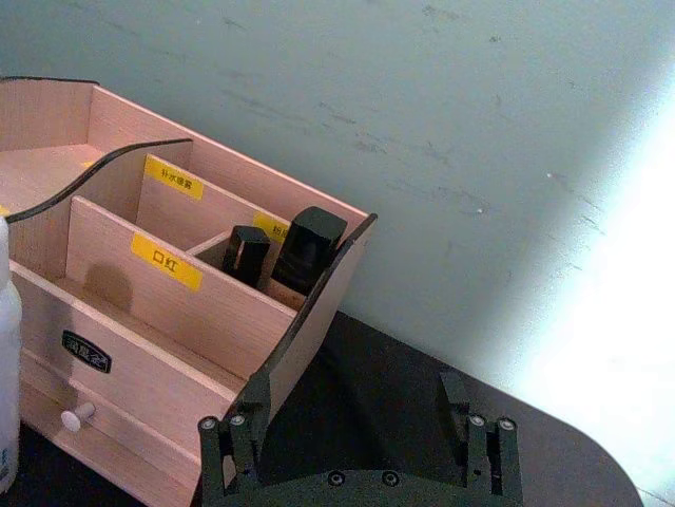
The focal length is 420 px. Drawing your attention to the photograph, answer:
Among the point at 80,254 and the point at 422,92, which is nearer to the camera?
the point at 80,254

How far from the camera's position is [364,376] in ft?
1.188

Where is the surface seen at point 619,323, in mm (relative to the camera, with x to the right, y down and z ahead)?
(265, 65, 382)

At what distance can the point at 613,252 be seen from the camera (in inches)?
14.25

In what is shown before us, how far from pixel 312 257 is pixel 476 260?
0.724ft

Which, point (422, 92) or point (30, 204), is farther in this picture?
point (422, 92)

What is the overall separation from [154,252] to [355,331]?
0.747 ft

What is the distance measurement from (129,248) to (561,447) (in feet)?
1.315

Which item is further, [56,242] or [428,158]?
[428,158]

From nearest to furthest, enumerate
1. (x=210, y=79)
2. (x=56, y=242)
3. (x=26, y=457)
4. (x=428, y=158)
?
(x=26, y=457) → (x=56, y=242) → (x=428, y=158) → (x=210, y=79)

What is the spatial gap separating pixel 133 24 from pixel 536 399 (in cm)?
56.2

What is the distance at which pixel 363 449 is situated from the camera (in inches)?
11.66

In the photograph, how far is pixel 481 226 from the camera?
0.386 meters

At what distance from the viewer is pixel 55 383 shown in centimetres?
22.9

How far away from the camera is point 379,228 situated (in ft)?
1.363

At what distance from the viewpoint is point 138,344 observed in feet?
0.632

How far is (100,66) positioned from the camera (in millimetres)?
437

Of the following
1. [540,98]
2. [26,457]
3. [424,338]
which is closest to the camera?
[26,457]

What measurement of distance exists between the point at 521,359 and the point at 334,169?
10.63 inches

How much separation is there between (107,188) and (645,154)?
0.406m

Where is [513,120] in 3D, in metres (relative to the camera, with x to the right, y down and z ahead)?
(0.149, -0.112, 0.347)

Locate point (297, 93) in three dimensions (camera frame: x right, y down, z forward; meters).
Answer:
(-0.035, -0.151, 0.390)

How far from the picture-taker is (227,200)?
288 mm
